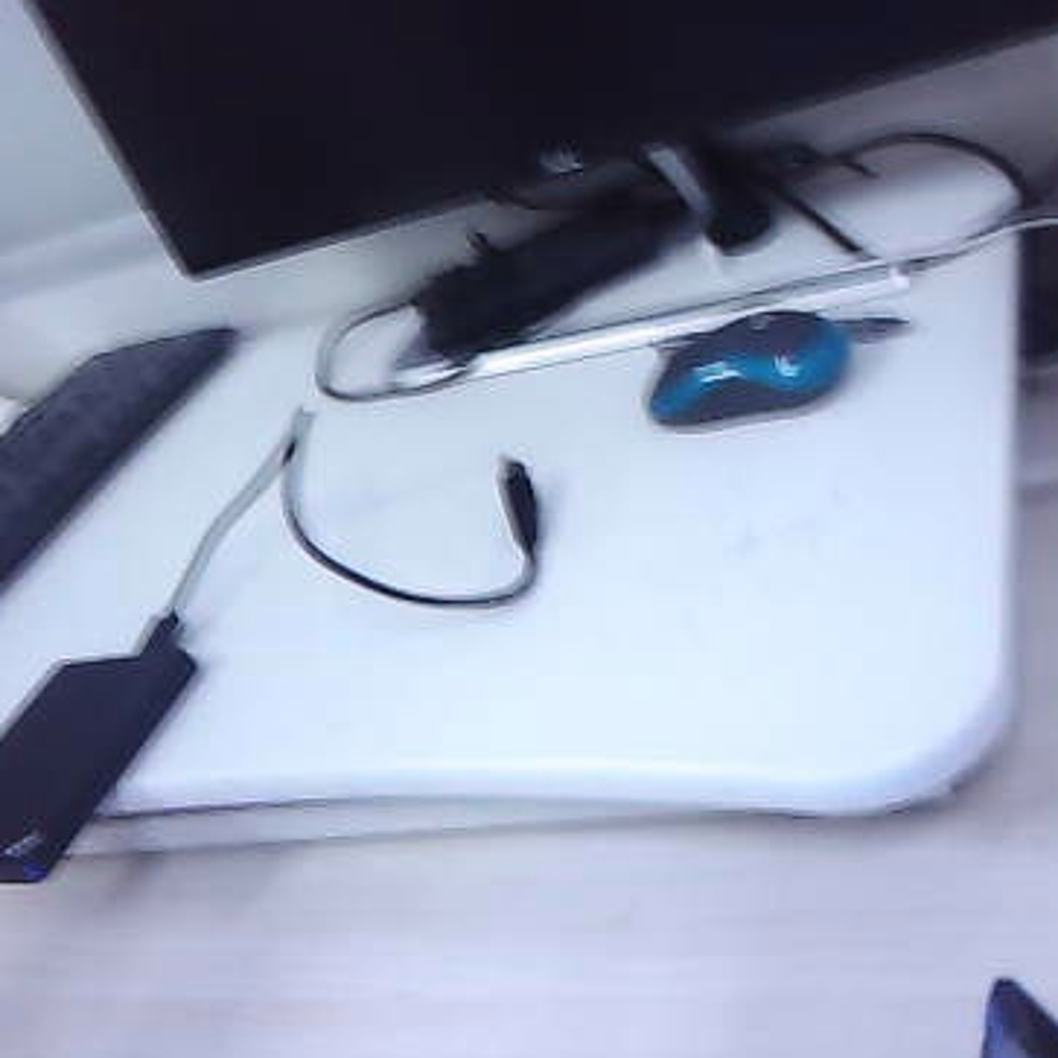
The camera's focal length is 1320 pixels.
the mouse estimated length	9 cm
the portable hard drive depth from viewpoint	55 cm
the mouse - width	4 cm
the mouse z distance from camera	58 cm
